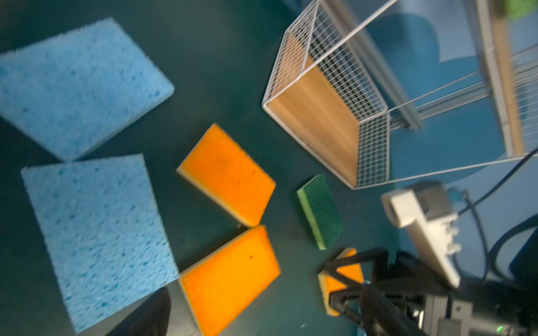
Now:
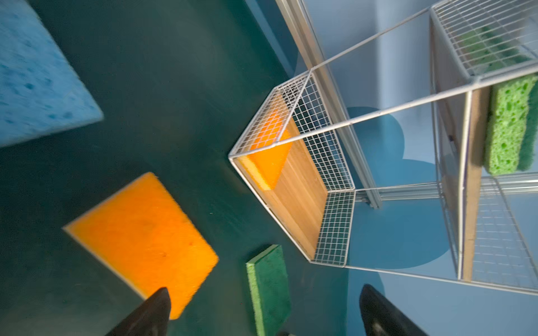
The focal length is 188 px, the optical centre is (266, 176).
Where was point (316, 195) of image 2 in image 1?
[348, 127]
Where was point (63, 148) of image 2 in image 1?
[157, 118]
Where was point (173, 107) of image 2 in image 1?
[212, 72]
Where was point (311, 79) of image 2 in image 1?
[320, 6]
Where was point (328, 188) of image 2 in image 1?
[359, 119]
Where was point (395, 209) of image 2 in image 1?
[438, 124]
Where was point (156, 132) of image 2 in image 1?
[206, 96]
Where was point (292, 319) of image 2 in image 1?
[345, 234]
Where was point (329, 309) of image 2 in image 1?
[379, 229]
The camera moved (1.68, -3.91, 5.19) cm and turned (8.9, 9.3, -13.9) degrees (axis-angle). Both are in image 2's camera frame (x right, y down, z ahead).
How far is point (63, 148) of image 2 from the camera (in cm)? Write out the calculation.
Same point in image 1: (157, 118)
Lens distortion: small
With the camera's turn undone = (157, 118) rotated by (-8.9, -9.3, 13.9) degrees = (134, 115)
Disparity in x = 134 - 63 = 71 px
Pixels from centre = 134 - 266 = -132 px
Depth = (focal length * move right - pixels from centre * move ahead) / disparity = (188 * 1.68 - (-132) * 5.19) / 71 = (315.84 - (-685.08)) / 71 = 1000.92 / 71 = 14.1 cm
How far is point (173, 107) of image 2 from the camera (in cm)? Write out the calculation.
Same point in image 1: (212, 72)
Lens distortion: small, but non-square pixels can throw off triangulation
Estimated depth ~ 21.0 cm
